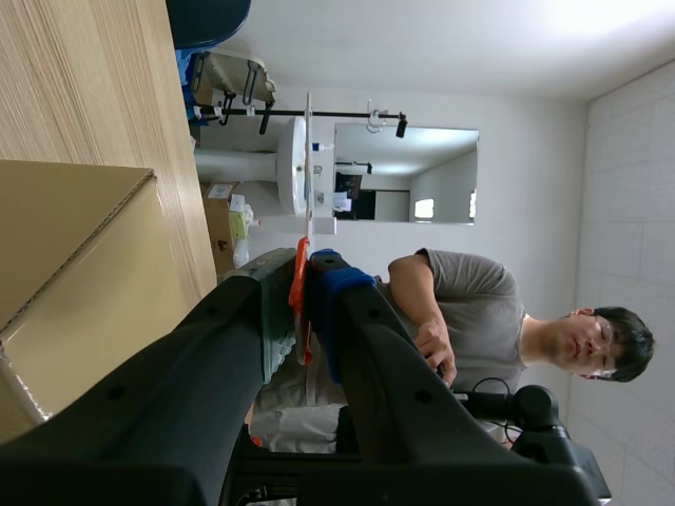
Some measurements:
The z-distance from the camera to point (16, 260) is 4.8 in.
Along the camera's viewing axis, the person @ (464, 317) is 39.0 in out.
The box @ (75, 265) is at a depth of 5.0 in.
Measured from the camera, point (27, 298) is 4.4 in away.
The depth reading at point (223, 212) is 82.5 in.
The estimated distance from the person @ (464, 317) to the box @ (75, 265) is 37.6 in.
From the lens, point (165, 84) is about 16.9 in away.
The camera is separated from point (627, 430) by 81.0 in.
